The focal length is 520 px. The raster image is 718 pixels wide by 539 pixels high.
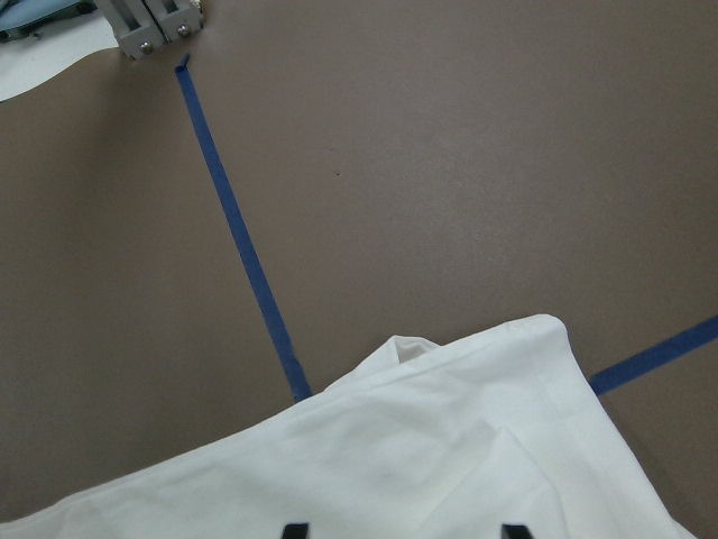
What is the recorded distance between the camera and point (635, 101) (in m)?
0.33

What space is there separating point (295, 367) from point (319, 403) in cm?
2.7

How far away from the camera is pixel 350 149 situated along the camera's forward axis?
1.149ft

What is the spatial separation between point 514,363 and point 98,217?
0.963ft

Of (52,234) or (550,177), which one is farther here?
(52,234)

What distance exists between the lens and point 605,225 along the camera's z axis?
295mm

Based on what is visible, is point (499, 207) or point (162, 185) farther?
point (162, 185)

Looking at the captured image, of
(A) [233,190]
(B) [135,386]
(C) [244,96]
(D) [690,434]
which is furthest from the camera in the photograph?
(C) [244,96]

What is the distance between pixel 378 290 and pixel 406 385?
60 millimetres

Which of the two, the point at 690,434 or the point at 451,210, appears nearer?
the point at 690,434

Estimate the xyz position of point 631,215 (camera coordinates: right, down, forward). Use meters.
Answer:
(0.154, -0.030, 0.294)

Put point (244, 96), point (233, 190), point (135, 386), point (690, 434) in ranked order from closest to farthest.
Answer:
point (690, 434), point (135, 386), point (233, 190), point (244, 96)

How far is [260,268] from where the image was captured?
323 mm

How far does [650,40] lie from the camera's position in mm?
345

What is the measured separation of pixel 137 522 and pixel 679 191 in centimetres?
34.6

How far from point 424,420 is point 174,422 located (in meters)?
0.14

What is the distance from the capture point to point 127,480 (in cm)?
27.8

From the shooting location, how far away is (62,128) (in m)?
0.41

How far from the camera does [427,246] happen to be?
12.16 inches

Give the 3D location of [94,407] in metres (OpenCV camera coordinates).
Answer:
(-0.155, 0.081, 0.302)

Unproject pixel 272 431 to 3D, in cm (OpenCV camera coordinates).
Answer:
(-4.7, 8.7, 27.4)

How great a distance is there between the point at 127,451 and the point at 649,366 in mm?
280

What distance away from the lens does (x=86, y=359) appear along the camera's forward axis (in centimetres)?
31.7
